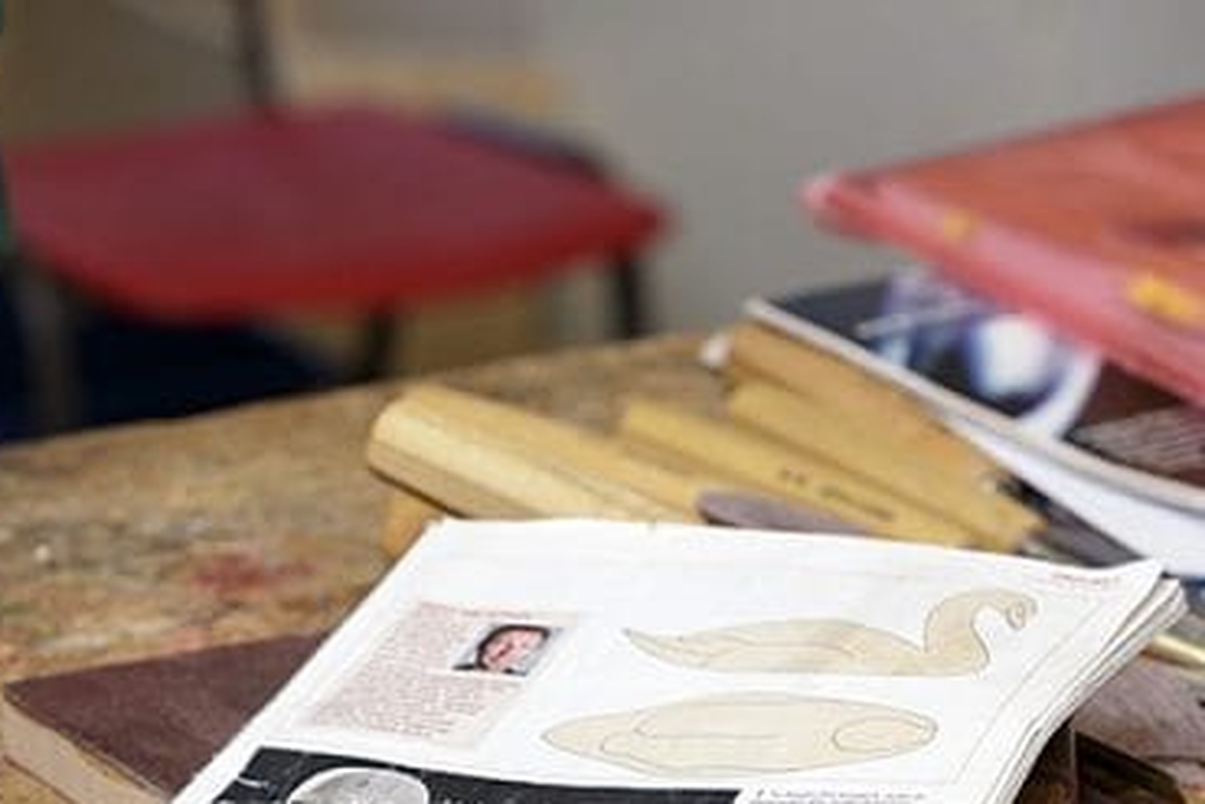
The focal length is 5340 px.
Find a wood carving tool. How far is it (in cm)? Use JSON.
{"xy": [550, 469], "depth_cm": 165.1}
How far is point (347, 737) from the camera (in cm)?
149.9
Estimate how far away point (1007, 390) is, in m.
1.778
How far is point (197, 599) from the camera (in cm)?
172.0
